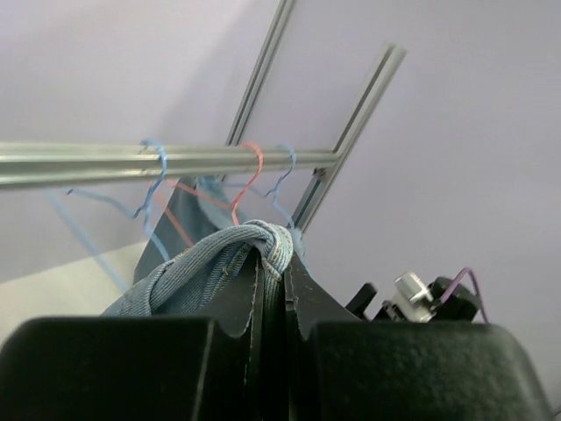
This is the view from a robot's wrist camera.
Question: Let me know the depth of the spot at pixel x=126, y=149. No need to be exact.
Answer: about 35 cm

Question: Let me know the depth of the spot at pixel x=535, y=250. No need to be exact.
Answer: about 66 cm

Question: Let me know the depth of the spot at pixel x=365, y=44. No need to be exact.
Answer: about 77 cm

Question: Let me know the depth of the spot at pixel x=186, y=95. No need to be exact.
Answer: about 80 cm

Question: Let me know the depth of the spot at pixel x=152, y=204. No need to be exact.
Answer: about 94 cm

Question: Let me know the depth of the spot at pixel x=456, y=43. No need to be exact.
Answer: about 67 cm

